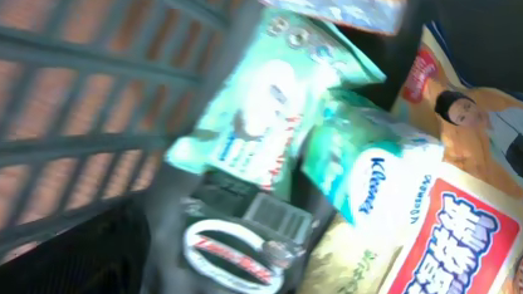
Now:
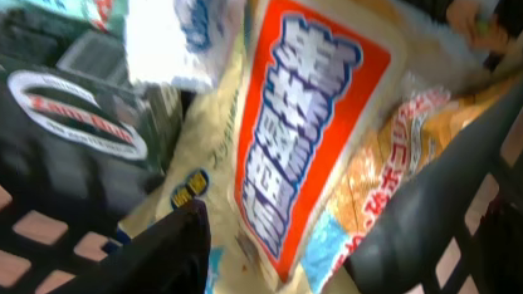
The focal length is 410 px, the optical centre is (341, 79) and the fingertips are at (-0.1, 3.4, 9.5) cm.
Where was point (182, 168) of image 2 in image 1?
out of view
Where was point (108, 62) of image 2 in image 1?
[276, 216]
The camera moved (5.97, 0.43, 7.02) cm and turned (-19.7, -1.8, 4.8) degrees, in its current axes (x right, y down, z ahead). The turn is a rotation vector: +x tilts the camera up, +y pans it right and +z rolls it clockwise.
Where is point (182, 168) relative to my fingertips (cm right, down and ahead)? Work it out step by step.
Match in image 1: out of view, so can't triangulate
Depth by eye ≈ 17.2 cm
Right of the camera = (x - centre x) · depth / focal length = (182 - 341) · 17.2 / 410 = -6.7 cm
Down from the camera = (y - centre y) · depth / focal length = (168 - 79) · 17.2 / 410 = 3.7 cm
From the fingertips = (right, down, depth) - fingertips = (-6.7, 3.7, 17.2) - (-0.1, 3.4, 9.5) = (-6.6, 0.3, 7.7) cm
Between the fingers? no
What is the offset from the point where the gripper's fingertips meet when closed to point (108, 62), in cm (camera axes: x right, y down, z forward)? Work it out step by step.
Match in image 1: (276, 216)
Lens distortion: small
Corrected for the turn = (276, 216) rotated by (19.7, 1.8, -4.8) degrees = (298, 74)
Disparity in x = 298 - 108 = 190 px
Pixels from centre = 298 - 341 = -43 px
Depth = (focal length · move right - pixels from centre · move ahead) / disparity = (410 · 5.97 - (-43) · 7.02) / 190 = (2447.7 - (-301.86)) / 190 = 2749.56 / 190 = 14.5 cm
Right of the camera = (x - centre x) · depth / focal length = (108 - 341) · 14.5 / 410 = -8.2 cm
Down from the camera = (y - centre y) · depth / focal length = (62 - 79) · 14.5 / 410 = -0.6 cm
From the fingertips = (right, down, depth) - fingertips = (-8.2, -0.6, 14.5) - (-0.1, 3.4, 9.5) = (-8.1, -4.0, 5.0) cm
Between the fingers? no
